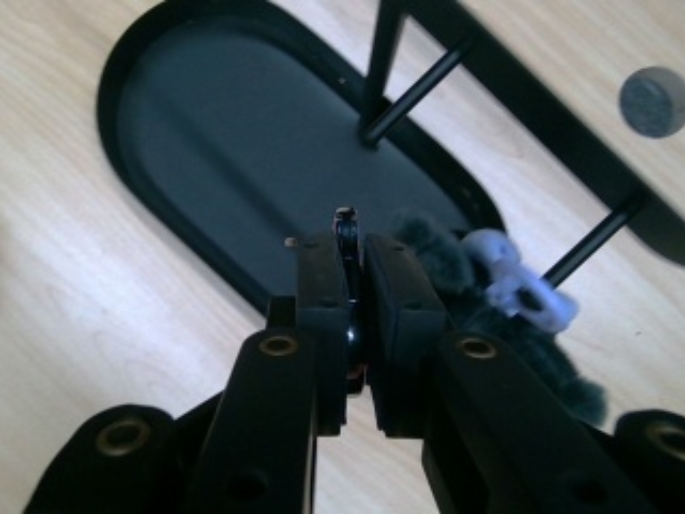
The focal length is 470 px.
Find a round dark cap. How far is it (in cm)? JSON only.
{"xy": [658, 101], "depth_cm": 31.8}
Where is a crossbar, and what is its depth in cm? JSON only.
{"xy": [546, 118], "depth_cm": 13.2}
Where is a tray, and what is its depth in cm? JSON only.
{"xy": [212, 118], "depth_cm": 32.1}
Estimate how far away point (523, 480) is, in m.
0.049
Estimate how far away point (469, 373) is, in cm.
6.6
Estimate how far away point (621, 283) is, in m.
0.315
